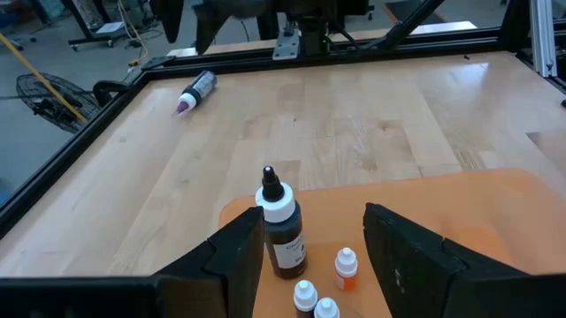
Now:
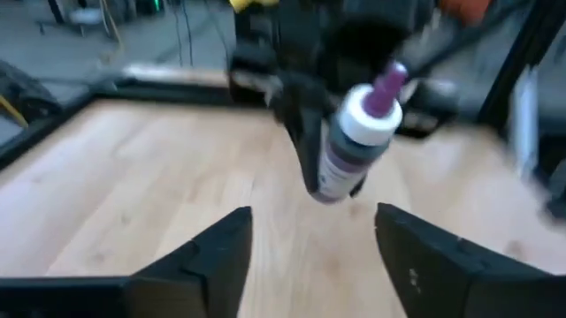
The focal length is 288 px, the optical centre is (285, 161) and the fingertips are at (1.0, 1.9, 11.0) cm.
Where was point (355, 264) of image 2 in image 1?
[389, 162]
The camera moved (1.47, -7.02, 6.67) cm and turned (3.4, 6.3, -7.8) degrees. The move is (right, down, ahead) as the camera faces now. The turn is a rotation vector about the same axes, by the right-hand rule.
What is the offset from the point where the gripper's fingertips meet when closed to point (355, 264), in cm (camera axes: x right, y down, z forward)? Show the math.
Match in image 1: (389, 162)
Lens distortion: small
With the camera's turn undone = (389, 162) rotated by (-3.4, -6.3, 7.8) degrees = (353, 190)
Parallax in y = 190 - 264 = -74 px
Pixels from centre = 190 - 161 = 29 px
Depth = (focal length * move down - pixels from centre * move ahead) / parallax = (288 * (-7.02) - 29 * 6.67) / (-74) = (-2021.76 - 193.43) / (-74) = -2215.19 / (-74) = 29.9 cm
Right of the camera = (x - centre x) * depth / focal length = (355 - 285) * 29.9 / 288 = 7.3 cm
Down from the camera = (y - centre y) * depth / focal length = (264 - 161) * 29.9 / 288 = 10.7 cm
From the fingertips = (right, down, depth) - fingertips = (7.3, 10.7, 29.9) - (1.0, 1.9, 11.0) = (6.3, 8.8, 18.9) cm
Would the fingertips close on that exact spot? no
